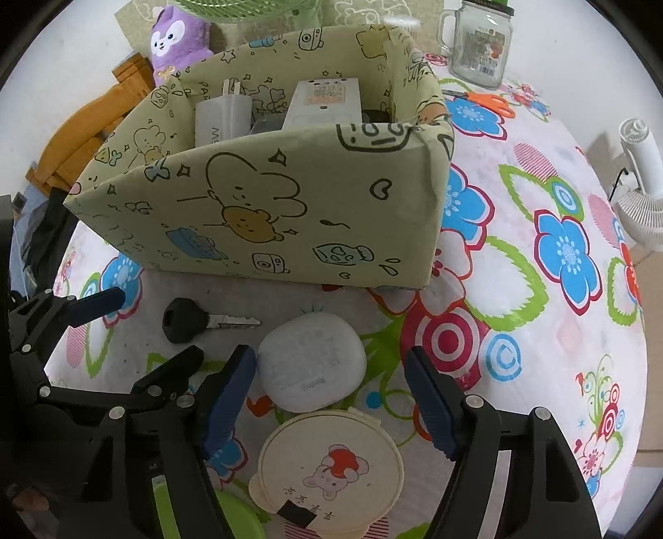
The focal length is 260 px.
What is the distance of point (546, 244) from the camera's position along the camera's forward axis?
13.4cm

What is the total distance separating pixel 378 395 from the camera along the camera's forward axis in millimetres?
121

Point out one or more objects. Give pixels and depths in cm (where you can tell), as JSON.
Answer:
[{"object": "white fan", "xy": [642, 186]}, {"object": "round cream lid", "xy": [331, 468], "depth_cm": 10.1}, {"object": "green fan", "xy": [245, 8]}, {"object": "white charger", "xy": [223, 116], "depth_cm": 14.7}, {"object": "white earbud case", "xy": [311, 368], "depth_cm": 11.4}, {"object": "glass mug jar", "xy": [478, 45]}]

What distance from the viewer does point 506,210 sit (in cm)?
14.8

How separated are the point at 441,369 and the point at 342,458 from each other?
6.8cm

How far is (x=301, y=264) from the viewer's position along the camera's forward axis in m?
0.114

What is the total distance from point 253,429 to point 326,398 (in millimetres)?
50

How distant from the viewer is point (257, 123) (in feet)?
0.584

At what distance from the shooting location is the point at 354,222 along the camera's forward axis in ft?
0.254

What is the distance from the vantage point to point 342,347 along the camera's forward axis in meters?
0.116

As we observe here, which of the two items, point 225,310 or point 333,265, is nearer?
point 333,265

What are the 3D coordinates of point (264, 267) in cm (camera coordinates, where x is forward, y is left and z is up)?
(12.3, 3.2, 0.8)

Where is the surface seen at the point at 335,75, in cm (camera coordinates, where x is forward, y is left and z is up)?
(14.2, -0.4, 15.4)

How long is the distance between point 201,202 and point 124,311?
165 millimetres

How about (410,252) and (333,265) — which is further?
(333,265)

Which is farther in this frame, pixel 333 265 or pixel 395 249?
pixel 333 265

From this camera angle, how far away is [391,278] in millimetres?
113

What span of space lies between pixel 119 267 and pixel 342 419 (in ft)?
0.763
